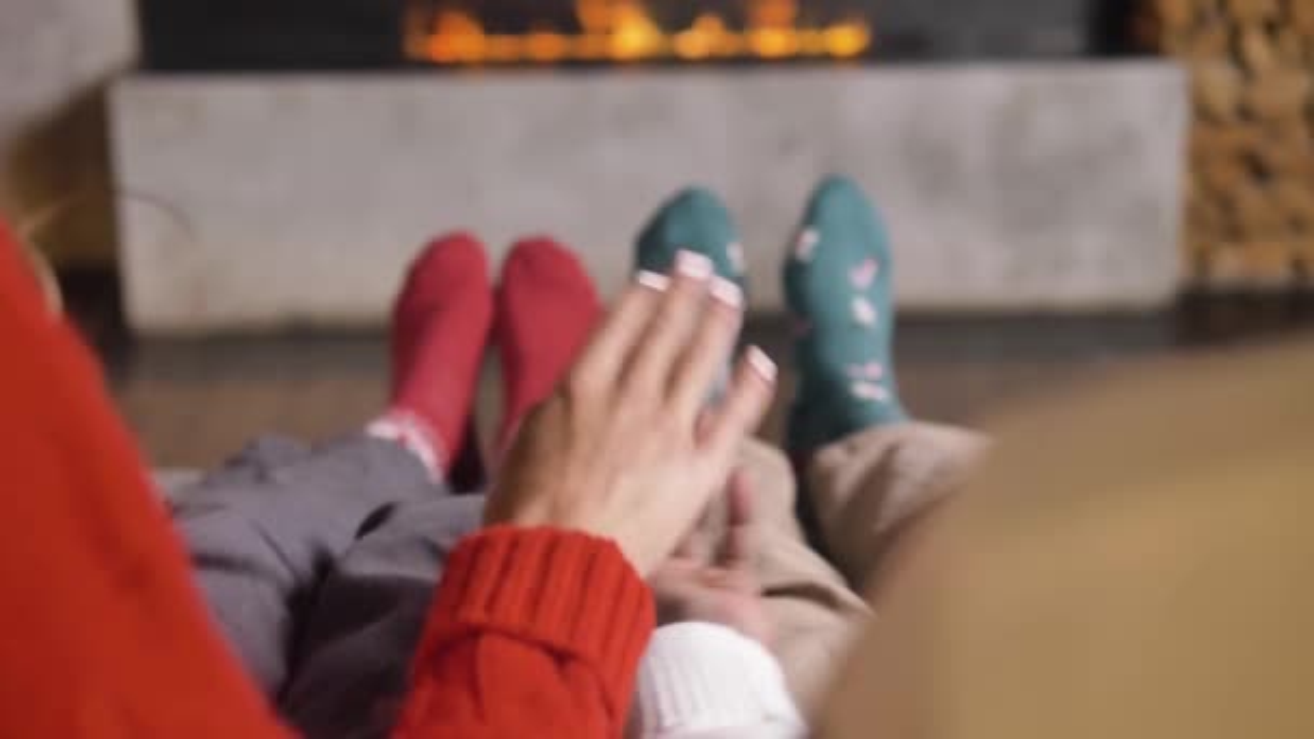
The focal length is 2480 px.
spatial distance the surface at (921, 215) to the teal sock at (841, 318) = 0.91 meters.
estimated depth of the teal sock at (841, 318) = 2.38 meters.
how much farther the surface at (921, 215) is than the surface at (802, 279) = 0.79 meters.
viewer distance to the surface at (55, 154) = 3.45 meters.
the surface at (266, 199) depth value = 3.24 meters.
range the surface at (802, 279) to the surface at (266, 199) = 1.01 meters.
